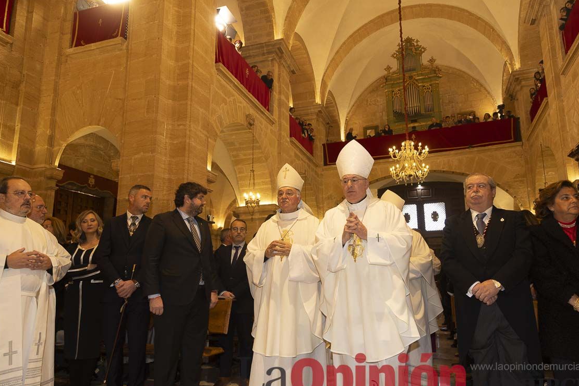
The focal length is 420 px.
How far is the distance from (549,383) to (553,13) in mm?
8421

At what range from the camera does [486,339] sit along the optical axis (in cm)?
263

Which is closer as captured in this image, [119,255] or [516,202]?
[119,255]

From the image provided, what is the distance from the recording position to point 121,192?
6.53 meters

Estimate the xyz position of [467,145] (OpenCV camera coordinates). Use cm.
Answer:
(602, -160, 1408)

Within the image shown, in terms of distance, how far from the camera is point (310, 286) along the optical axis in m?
3.21

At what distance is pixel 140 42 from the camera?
7.10 metres

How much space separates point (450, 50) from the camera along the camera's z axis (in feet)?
55.2

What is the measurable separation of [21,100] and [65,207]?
3431 mm

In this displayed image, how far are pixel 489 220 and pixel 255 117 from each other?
25.6ft

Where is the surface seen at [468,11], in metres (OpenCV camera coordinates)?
(6.06, -6.12, 14.10)

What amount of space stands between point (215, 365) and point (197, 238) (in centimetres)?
211

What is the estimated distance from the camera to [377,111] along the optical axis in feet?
60.7

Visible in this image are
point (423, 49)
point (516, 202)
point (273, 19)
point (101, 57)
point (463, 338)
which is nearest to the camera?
point (463, 338)

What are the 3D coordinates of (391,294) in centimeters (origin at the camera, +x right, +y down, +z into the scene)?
(67, 67, 270)

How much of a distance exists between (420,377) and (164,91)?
18.3 feet

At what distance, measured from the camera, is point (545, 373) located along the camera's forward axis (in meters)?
4.30

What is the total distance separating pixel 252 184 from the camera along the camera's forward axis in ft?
35.2

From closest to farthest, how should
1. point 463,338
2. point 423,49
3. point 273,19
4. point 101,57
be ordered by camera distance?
1. point 463,338
2. point 101,57
3. point 273,19
4. point 423,49

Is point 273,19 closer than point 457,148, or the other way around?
point 273,19

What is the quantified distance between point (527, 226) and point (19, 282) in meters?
3.53

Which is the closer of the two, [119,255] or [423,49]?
[119,255]

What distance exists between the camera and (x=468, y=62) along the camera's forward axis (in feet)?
55.4
